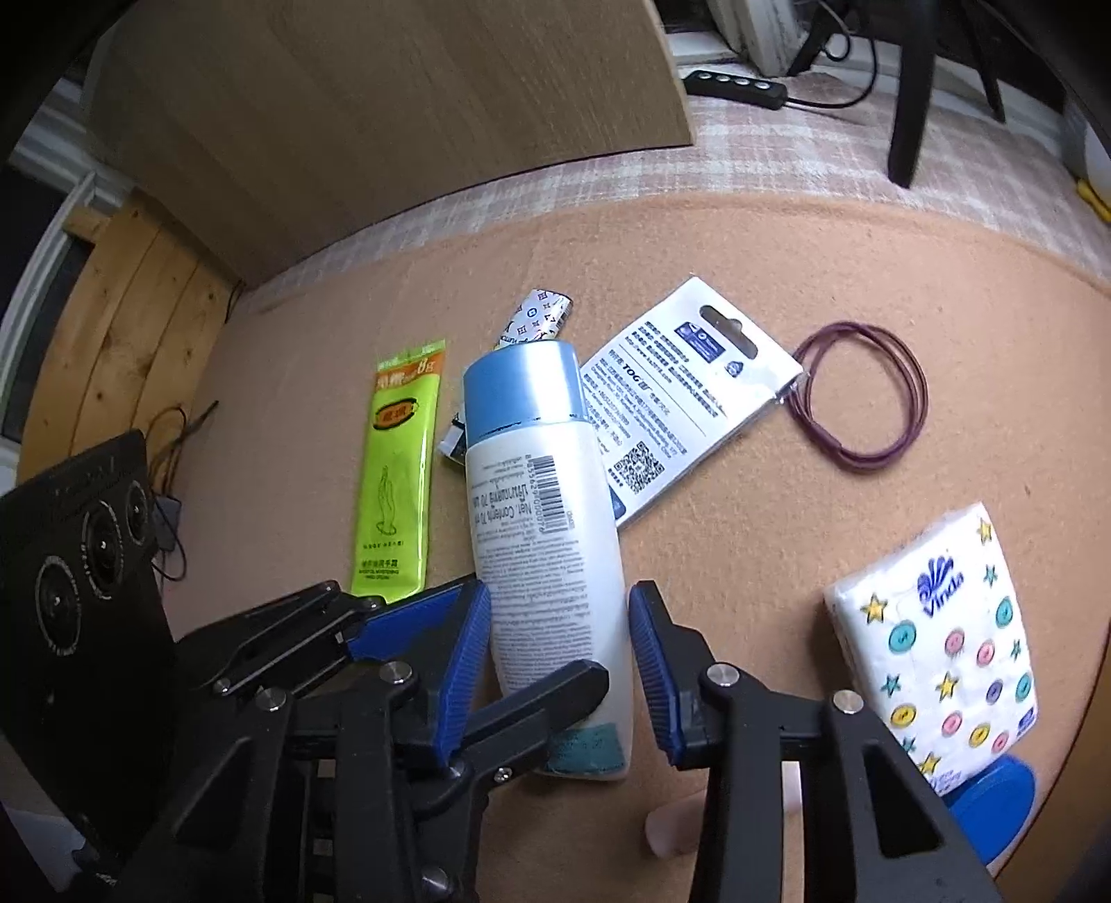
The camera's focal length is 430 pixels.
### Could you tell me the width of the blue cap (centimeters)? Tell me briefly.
Best guess: 3.8 cm.

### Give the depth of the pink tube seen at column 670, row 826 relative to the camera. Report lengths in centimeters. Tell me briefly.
I'd say 9.5 cm.

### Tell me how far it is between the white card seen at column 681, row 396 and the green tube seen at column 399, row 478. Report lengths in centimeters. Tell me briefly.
Around 12.1 cm, point to point.

